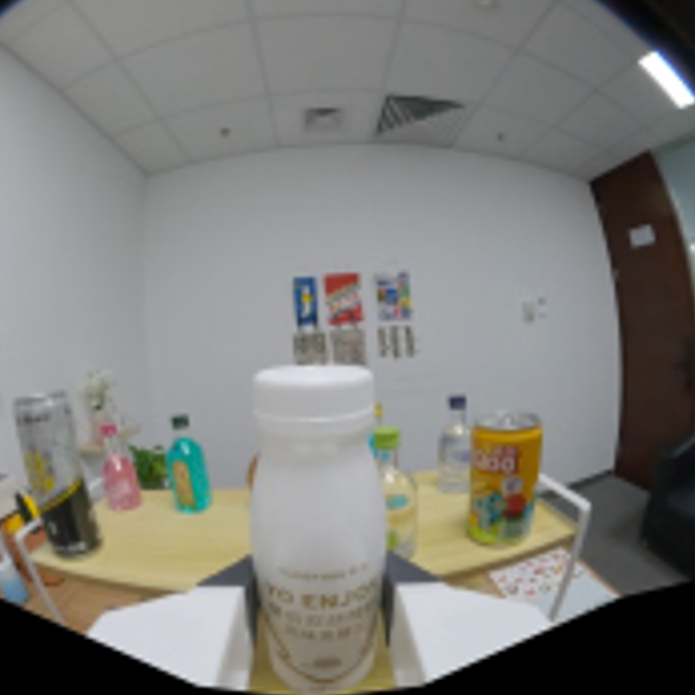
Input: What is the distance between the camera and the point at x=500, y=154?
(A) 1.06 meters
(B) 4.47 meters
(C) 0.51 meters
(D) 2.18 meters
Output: (D)
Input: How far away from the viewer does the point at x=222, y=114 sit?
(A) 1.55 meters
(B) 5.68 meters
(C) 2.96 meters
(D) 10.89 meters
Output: (A)
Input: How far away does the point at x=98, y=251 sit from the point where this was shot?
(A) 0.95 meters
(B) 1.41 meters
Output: (B)
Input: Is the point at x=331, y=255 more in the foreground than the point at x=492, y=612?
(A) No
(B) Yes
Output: (A)
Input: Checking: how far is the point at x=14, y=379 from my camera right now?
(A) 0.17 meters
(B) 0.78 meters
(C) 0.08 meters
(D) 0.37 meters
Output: (B)
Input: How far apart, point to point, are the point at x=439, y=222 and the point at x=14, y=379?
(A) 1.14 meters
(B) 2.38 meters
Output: (B)
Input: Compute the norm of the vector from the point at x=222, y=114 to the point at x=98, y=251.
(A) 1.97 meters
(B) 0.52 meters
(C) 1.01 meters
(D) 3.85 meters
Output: (C)
